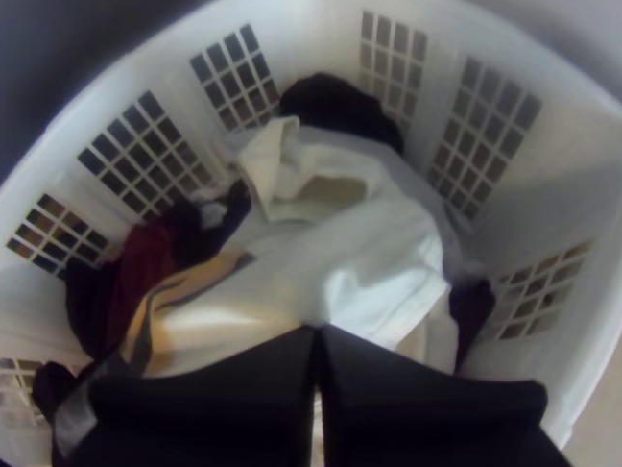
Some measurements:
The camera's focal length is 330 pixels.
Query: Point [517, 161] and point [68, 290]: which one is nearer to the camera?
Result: point [517, 161]
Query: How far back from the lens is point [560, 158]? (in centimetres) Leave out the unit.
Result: 21.2
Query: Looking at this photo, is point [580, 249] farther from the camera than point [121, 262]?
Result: No.
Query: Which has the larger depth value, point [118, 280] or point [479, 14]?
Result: point [118, 280]
